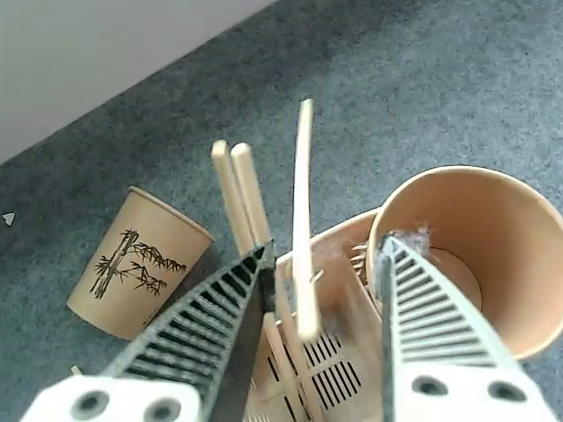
Turned upside down by a half turn, would the image show the printed cup seen at x=134, y=267 in its right half?
=> yes
If the robot turns its camera a little to the left, does the paper cup seen at x=476, y=245 move toward the middle of the view?
=> no
